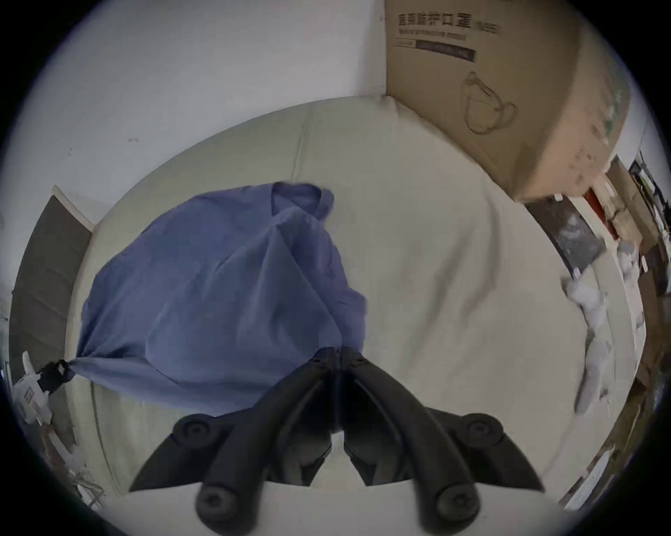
the spot at (196, 153) range from camera: 0.44m
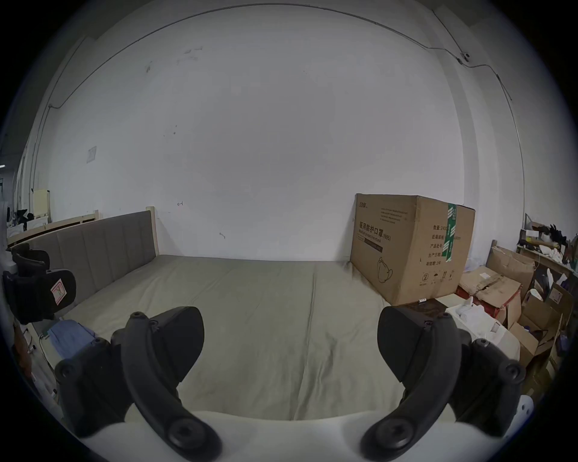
the spot at (422, 299) range from camera: 0.63m
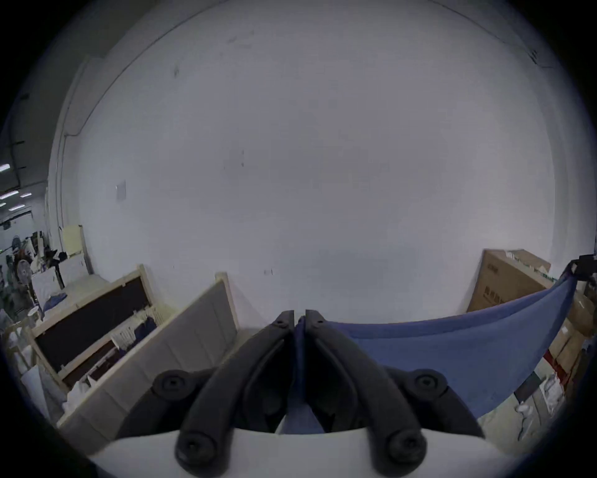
the spot at (197, 132) range from camera: 0.77m
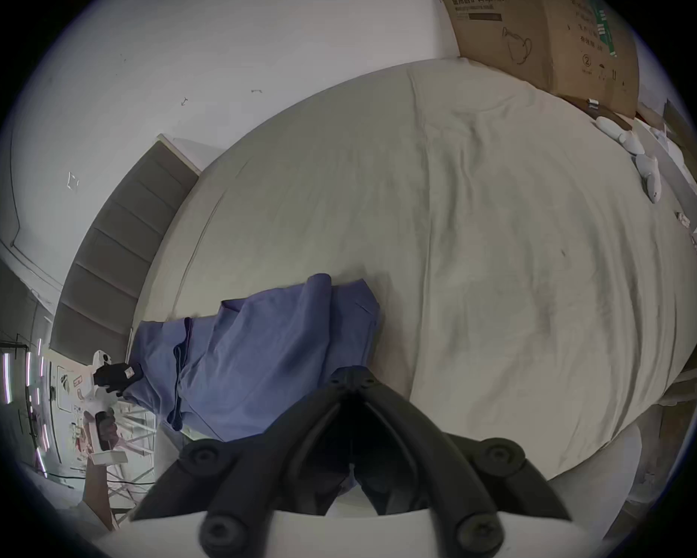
the spot at (479, 335) range from camera: 0.14m
